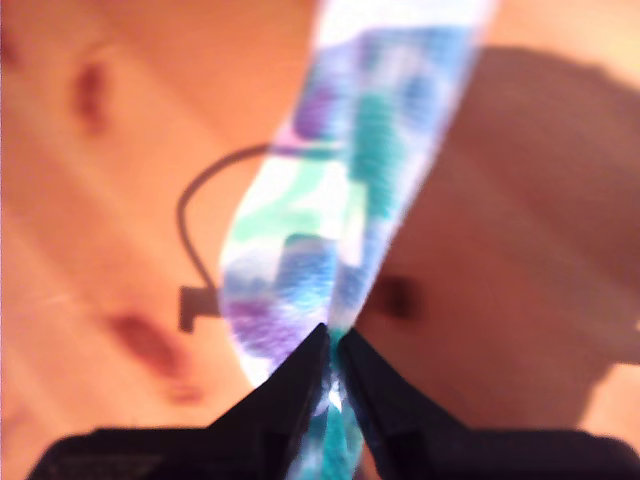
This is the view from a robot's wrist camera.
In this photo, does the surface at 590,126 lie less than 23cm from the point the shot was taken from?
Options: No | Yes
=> Yes
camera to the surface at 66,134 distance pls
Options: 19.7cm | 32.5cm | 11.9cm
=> 19.7cm
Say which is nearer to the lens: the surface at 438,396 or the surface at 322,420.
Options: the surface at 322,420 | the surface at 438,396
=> the surface at 322,420
